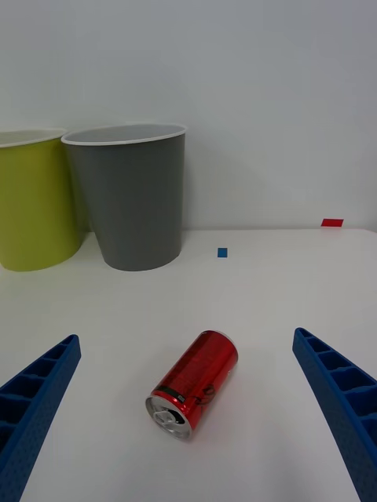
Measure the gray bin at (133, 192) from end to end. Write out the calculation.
Actual size ~ 27.5 cm
Opposite edges: (124, 125), (124, 269)
Size in pixels = 269 - 125 = 144 px
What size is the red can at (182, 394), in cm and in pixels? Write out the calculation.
Actual size ~ 11.2 cm
Opposite edges: (161, 427), (223, 335)
Size in pixels = sqrt((223 - 161)**2 + (427 - 335)**2) = 111 px
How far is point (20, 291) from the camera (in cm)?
52.0
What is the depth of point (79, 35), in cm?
53.6
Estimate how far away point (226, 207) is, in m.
0.673
